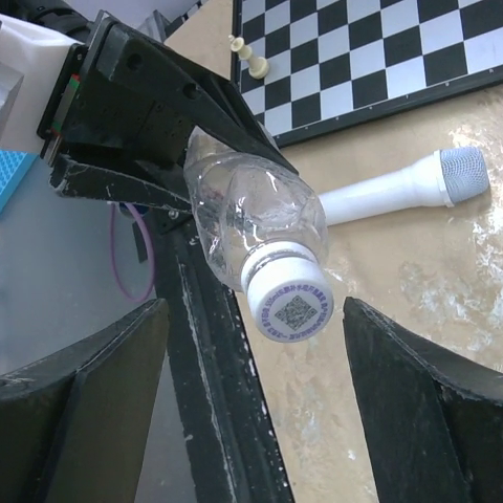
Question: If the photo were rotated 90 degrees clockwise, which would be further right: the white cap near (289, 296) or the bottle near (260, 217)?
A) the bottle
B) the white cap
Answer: A

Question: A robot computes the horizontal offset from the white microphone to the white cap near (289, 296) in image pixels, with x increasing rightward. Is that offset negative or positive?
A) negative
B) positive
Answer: A

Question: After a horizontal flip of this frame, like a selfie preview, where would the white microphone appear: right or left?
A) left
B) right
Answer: A

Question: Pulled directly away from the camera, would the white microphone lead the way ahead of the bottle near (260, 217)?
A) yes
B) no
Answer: A

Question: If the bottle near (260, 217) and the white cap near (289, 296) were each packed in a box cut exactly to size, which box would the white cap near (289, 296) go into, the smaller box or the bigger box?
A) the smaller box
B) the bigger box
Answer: A

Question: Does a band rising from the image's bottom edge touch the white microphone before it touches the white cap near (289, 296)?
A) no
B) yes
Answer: A

